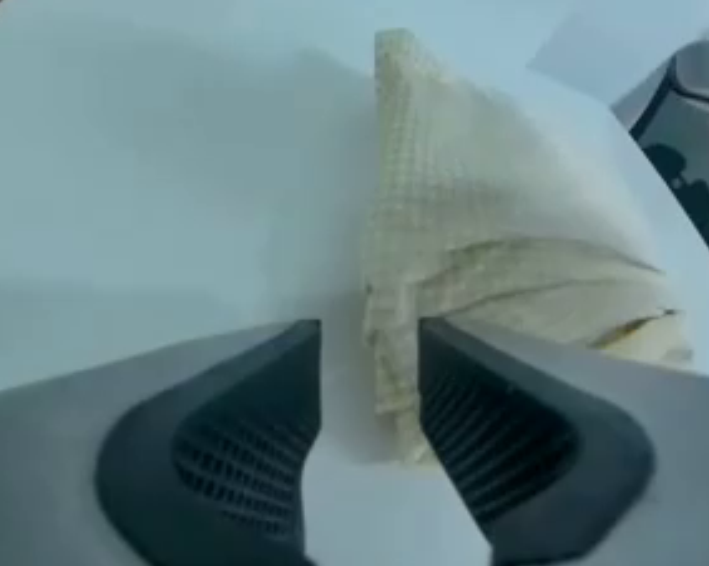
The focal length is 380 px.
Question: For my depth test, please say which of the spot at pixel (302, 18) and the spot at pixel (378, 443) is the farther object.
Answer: The spot at pixel (302, 18) lies farther out.

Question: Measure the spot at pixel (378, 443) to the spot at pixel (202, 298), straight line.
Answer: Around 8.9 centimetres, point to point.

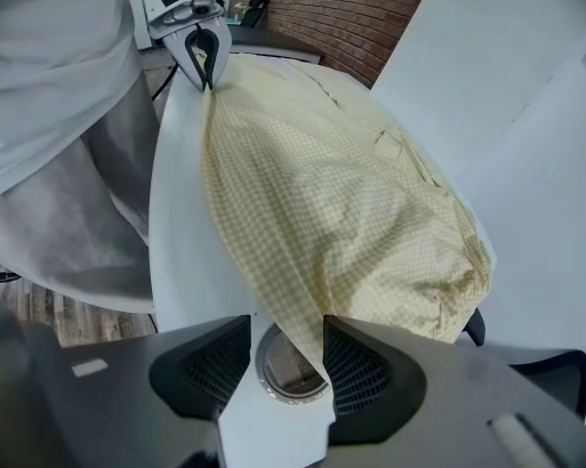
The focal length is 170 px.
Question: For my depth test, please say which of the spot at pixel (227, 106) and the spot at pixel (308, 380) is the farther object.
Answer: The spot at pixel (227, 106) lies farther out.

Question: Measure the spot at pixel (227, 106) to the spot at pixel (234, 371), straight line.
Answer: Around 30.5 centimetres, point to point.

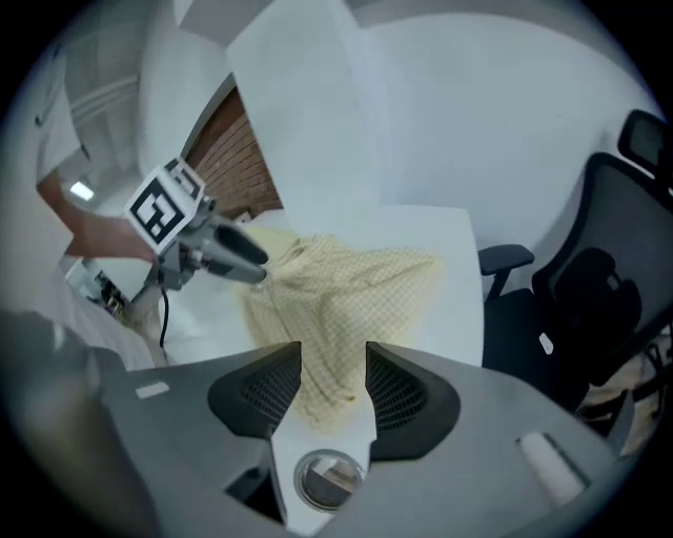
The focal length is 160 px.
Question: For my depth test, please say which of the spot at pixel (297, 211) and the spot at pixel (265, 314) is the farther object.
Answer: The spot at pixel (297, 211) lies farther out.

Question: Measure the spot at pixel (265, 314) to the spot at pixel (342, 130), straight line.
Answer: Around 46.1 centimetres, point to point.

